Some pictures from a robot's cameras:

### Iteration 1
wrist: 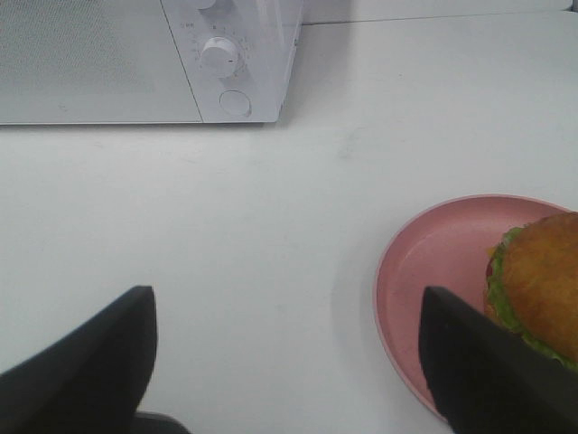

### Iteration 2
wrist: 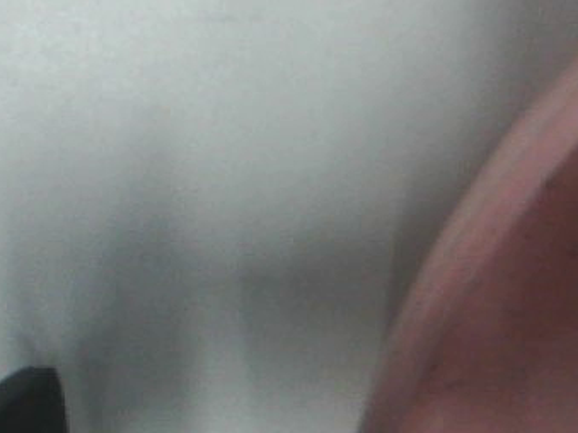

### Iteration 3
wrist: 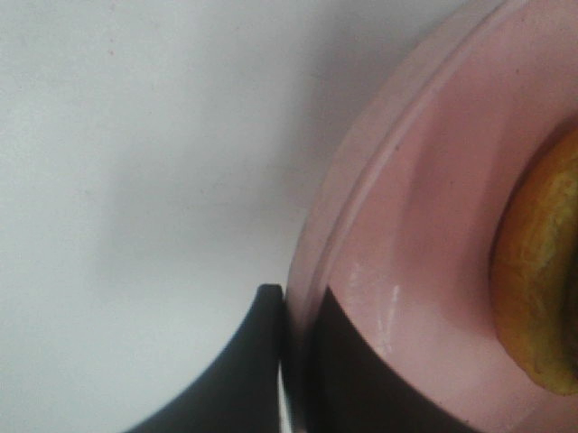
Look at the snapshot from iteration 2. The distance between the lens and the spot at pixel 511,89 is 11.1cm.

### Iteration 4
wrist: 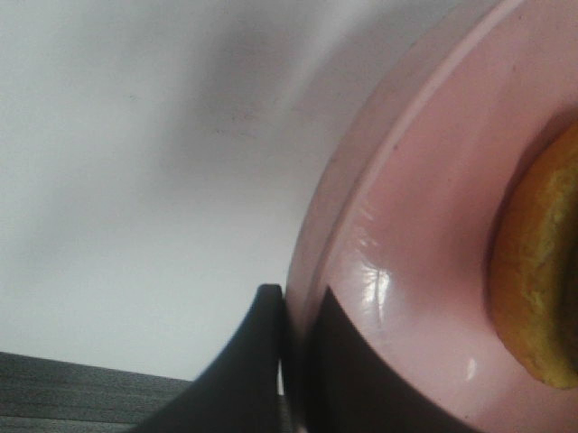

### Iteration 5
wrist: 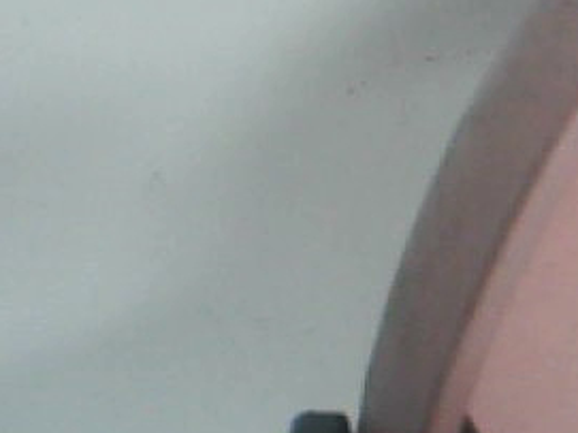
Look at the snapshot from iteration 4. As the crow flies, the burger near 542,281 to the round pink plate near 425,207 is 4.0cm.
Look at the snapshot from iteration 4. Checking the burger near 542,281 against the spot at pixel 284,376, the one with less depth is the spot at pixel 284,376.
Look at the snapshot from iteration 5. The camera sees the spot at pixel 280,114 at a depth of 24.4cm.
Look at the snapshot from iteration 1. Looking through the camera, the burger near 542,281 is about 27.9cm away.
